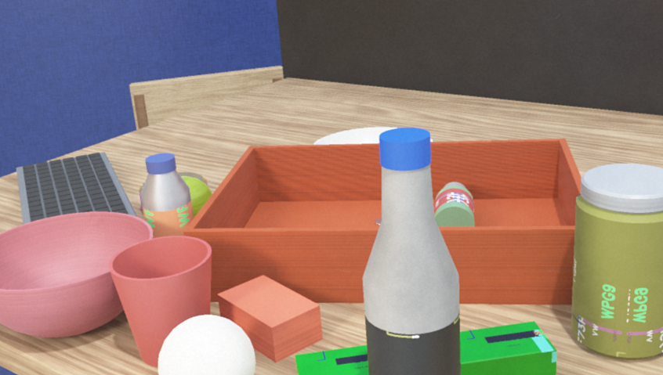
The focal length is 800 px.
From the lens, the bottle at 410,269 is about 47.2cm away.
The jar at 620,261 has a depth from the camera of 60.5cm.
The camera sees the surface at 50,337 at a depth of 71.9cm.
Seen from the camera, the cup at 162,295 lies at a depth of 63.9cm.
The estimated depth of the surface at 647,285 from the camera is 60.7cm.
The 3D distance between the surface at 648,166 and the jar at 620,261 comes to 9.0cm.
The bottle at 410,269 lies at a distance from the surface at 451,136 of about 77.0cm.
Between the surface at 366,210 and the surface at 451,136, the object deeper in the scene is the surface at 451,136.
